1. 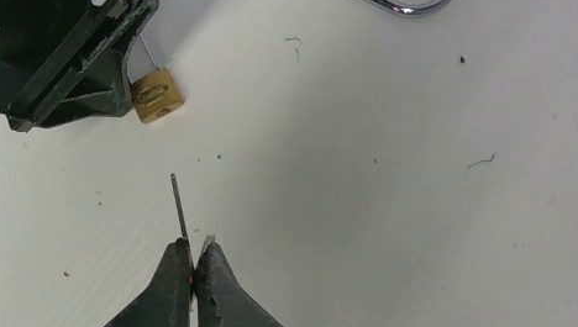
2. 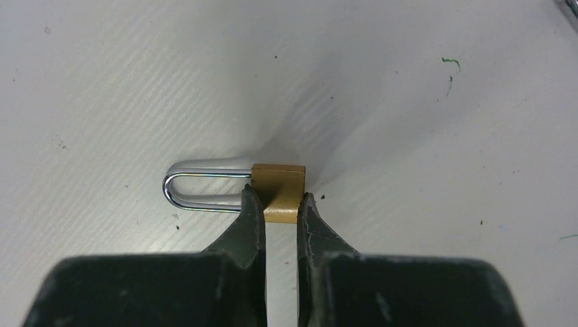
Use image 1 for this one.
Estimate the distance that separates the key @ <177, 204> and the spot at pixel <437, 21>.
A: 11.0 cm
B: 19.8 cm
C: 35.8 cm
B
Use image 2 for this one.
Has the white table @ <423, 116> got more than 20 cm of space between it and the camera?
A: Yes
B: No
B
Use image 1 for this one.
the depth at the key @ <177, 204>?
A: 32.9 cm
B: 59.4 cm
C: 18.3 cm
A
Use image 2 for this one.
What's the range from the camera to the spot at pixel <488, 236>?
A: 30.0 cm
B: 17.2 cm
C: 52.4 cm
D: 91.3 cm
B
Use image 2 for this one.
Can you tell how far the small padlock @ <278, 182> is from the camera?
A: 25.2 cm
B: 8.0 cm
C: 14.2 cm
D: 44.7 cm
C
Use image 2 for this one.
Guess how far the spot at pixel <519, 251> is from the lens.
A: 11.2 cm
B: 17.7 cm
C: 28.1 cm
B
